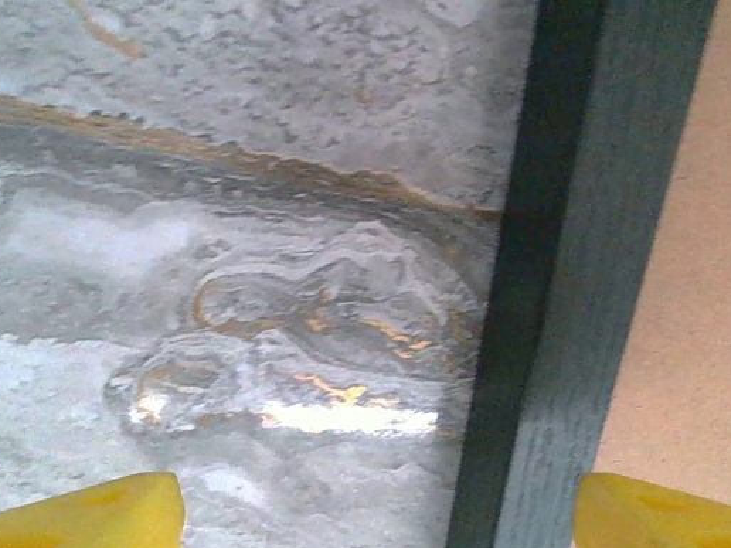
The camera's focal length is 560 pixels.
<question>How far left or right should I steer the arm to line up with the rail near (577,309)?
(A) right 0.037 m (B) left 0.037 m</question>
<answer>A</answer>
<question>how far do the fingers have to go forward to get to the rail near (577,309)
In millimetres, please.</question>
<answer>24 mm</answer>
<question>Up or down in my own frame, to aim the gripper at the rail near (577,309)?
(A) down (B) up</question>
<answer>B</answer>
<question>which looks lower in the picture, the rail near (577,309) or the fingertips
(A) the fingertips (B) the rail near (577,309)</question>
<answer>A</answer>
